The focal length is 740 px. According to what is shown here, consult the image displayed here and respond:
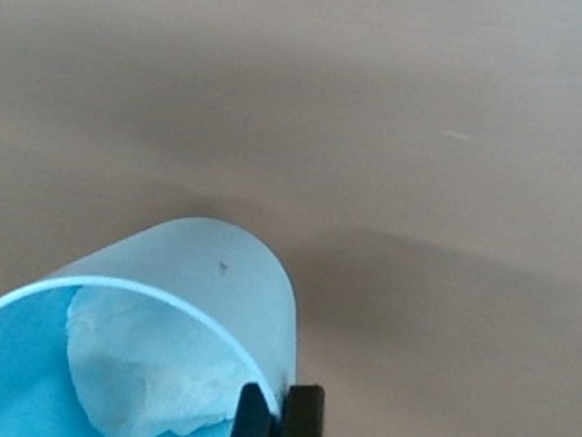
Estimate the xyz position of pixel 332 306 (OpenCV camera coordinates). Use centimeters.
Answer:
(1.6, 3.3, 28.1)

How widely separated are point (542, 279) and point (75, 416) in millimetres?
162

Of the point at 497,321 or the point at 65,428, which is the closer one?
the point at 65,428

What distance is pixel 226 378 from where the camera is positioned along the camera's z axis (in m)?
0.213

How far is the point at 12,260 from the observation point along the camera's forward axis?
0.302 metres

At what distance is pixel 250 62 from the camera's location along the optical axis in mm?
262

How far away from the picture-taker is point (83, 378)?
209 millimetres

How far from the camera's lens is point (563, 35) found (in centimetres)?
23.9

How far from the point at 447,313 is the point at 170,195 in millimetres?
112

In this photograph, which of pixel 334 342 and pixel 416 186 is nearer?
pixel 416 186

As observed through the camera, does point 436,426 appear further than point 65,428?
Yes

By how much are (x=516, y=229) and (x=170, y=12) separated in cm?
14.6

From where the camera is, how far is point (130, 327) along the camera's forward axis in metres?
0.210

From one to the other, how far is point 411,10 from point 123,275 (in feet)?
0.476

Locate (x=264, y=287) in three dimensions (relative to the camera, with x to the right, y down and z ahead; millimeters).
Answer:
(-7, 18, 205)

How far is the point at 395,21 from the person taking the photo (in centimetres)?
24.9

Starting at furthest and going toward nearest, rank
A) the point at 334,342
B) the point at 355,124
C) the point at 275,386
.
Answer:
the point at 334,342
the point at 355,124
the point at 275,386

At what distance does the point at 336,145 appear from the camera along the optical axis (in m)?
0.265

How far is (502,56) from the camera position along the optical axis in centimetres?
24.5

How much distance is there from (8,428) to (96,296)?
0.041 metres

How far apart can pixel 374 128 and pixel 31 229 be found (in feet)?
0.463

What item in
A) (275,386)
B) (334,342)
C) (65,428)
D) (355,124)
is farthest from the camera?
(334,342)

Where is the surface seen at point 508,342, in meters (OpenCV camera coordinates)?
(0.080, 0.045, 0.272)
